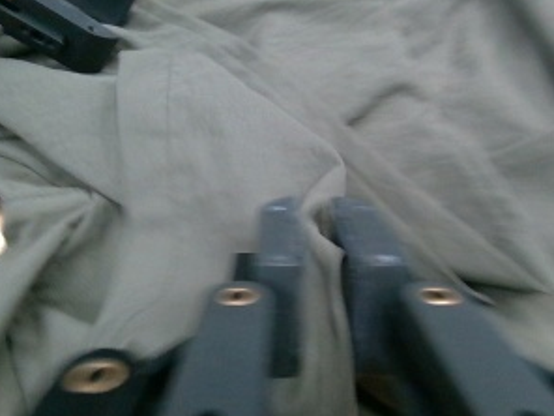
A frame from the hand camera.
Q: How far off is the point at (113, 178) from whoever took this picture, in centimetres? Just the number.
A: 14.2
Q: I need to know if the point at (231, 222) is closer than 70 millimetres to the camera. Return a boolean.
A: false
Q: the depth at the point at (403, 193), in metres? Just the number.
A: 0.140
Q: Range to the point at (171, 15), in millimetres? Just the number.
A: 199
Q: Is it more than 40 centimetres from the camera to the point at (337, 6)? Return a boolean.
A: false
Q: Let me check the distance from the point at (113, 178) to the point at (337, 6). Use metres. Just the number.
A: 0.134
